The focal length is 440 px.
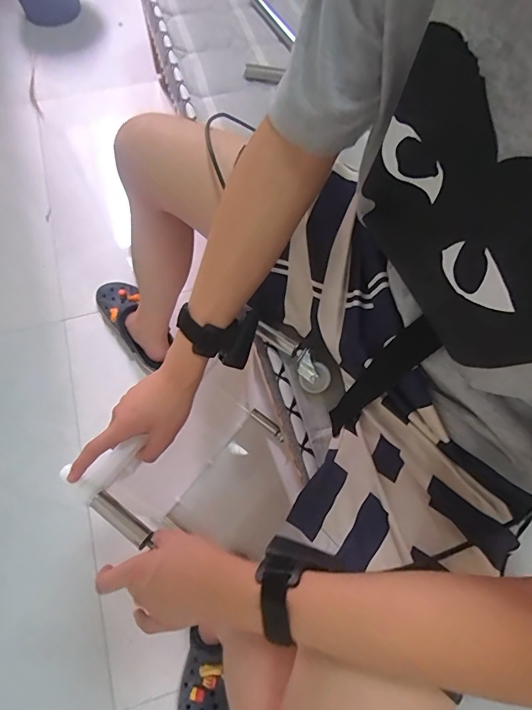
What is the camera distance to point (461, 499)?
37.6 centimetres

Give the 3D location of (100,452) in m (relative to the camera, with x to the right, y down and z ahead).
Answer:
(-0.175, 0.104, 0.464)

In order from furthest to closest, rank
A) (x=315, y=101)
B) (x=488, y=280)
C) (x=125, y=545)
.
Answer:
(x=125, y=545) → (x=315, y=101) → (x=488, y=280)

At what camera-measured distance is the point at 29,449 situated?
0.945 meters

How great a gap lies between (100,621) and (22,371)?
0.540 meters

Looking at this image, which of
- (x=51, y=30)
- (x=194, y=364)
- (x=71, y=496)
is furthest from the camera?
(x=51, y=30)

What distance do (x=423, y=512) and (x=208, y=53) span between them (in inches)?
32.57

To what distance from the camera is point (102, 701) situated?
28.69 inches

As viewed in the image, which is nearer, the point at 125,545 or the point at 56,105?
the point at 125,545

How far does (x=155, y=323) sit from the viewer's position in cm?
84.1

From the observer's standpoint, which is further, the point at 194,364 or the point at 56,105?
the point at 56,105

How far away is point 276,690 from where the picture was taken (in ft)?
1.451

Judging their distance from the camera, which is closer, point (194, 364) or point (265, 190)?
point (265, 190)

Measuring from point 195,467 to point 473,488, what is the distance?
0.570 metres

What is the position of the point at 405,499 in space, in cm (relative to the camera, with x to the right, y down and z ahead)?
(12.6, 13.0, 39.4)

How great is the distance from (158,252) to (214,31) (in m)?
0.445

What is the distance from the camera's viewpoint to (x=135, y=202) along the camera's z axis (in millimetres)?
668

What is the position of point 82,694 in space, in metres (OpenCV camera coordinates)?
(-0.307, 0.568, 0.733)

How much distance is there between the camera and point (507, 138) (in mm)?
240

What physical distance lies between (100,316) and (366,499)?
792 millimetres

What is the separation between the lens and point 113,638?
771mm

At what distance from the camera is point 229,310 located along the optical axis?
1.433 ft

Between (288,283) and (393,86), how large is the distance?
250 millimetres
